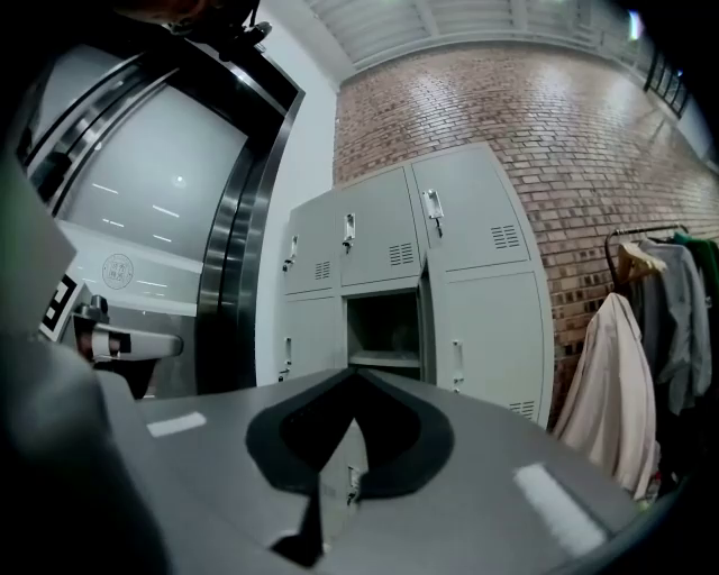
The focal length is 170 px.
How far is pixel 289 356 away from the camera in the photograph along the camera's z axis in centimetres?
62.9

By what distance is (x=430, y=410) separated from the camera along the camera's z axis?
55mm

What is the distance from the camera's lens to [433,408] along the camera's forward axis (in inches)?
2.24
